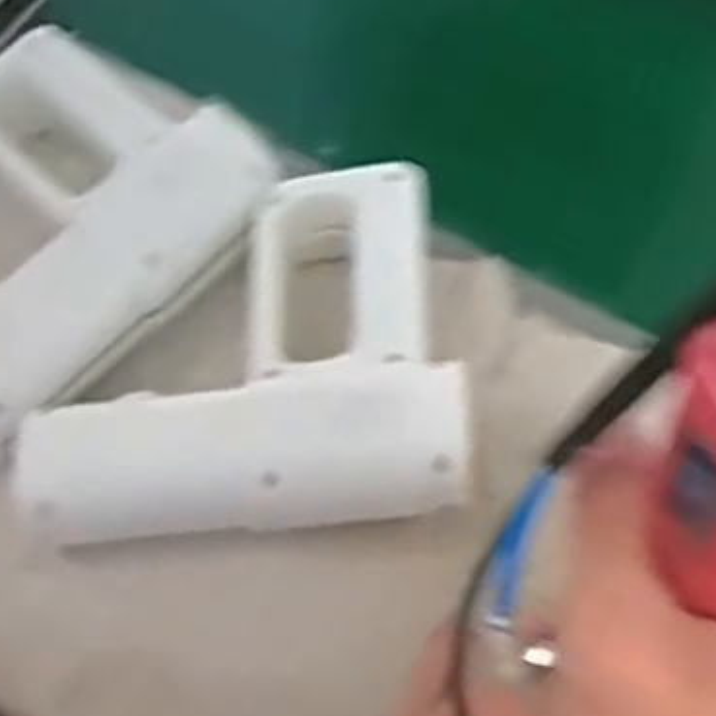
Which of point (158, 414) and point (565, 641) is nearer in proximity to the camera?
point (565, 641)

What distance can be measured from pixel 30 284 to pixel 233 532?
16.7cm

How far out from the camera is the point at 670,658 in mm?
250

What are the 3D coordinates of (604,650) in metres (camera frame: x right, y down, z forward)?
(0.057, 0.067, 0.258)

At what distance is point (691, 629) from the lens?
24.8 cm

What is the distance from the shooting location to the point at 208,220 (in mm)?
587

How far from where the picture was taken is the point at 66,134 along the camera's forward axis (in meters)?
0.737

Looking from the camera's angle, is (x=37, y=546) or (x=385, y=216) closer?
(x=37, y=546)

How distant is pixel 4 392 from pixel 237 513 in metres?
0.134

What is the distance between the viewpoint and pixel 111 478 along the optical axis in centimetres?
50.7

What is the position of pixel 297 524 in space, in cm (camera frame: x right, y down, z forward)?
(-2.8, 7.8, 53.0)

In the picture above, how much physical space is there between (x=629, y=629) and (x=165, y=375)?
0.397 m

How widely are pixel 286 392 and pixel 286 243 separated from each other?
0.114 metres

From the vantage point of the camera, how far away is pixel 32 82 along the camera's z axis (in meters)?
0.690

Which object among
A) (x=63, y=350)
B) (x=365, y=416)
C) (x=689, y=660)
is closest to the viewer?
(x=689, y=660)

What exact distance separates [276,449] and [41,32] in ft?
1.065

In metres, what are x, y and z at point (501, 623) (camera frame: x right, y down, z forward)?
(0.036, 0.066, 0.281)

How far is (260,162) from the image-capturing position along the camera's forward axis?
1.948ft

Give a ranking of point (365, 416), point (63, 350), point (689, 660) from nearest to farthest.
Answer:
point (689, 660)
point (365, 416)
point (63, 350)

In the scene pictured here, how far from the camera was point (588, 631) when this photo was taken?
0.851 ft

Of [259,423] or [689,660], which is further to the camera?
[259,423]

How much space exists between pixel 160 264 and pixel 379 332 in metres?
0.119

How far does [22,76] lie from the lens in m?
0.682
